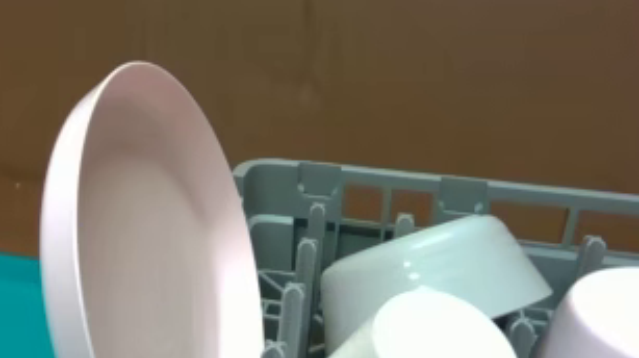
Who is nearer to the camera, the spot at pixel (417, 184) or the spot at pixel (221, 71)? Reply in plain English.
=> The closer one is the spot at pixel (417, 184).
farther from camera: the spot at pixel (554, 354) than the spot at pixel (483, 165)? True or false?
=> false
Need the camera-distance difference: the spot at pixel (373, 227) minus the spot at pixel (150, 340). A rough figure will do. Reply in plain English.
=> By about 21 cm.
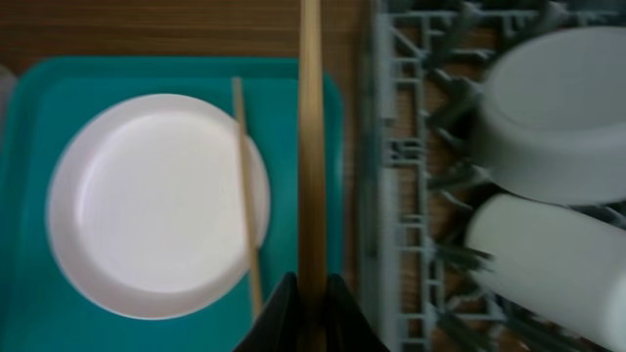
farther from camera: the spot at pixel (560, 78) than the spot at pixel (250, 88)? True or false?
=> false
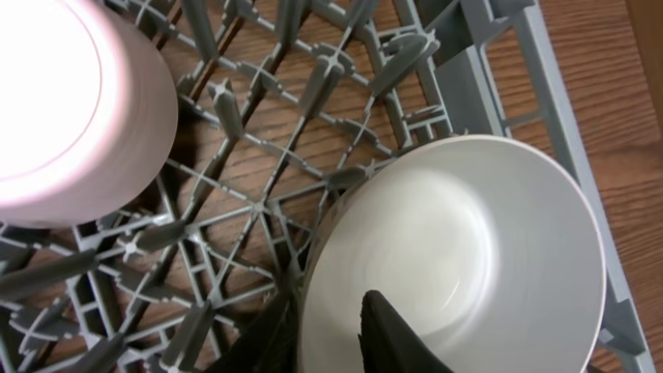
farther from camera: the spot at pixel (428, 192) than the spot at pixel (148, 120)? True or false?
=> false
